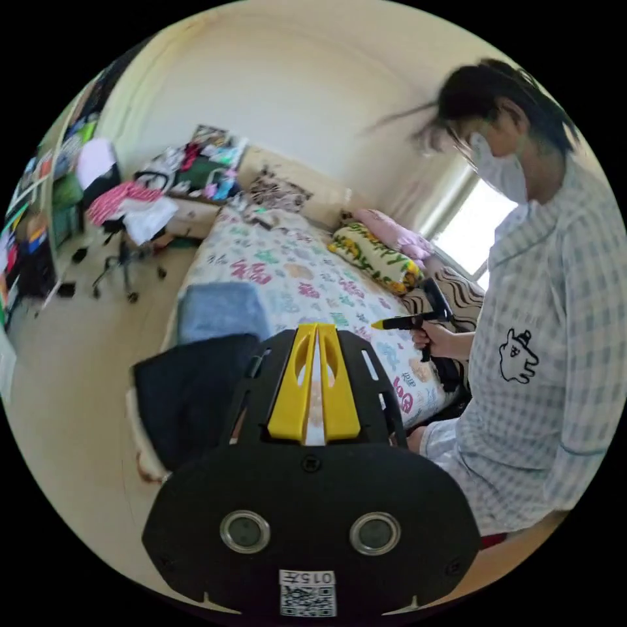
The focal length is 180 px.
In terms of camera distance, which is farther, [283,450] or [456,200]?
[456,200]

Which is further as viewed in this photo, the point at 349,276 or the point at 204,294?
the point at 349,276

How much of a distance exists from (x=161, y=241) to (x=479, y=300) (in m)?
3.03

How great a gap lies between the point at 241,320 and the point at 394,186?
2.94m

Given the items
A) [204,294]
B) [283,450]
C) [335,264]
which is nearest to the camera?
[283,450]

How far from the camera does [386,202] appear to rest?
2316 mm

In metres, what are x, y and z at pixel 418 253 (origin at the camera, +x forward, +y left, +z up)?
(1.661, -1.067, 0.690)

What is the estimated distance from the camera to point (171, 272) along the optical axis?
1.29 m

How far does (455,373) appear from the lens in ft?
3.63

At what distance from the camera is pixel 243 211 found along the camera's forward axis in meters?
1.53

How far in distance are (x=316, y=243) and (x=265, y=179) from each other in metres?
0.96

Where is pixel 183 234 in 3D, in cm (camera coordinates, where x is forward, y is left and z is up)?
(151.5, 140.3, 91.2)

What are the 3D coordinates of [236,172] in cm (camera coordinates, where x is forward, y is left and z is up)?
(157.1, 90.8, 169.6)

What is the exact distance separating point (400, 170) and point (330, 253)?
190.6 cm

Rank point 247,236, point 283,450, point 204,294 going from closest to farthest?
point 283,450 < point 204,294 < point 247,236

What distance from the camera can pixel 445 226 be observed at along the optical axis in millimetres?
1843

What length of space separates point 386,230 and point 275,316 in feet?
5.13

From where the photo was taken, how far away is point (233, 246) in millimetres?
1111

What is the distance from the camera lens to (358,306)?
49.42 inches

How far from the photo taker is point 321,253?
1.65 m

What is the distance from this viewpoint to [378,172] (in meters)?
2.03

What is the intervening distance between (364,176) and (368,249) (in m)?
1.34
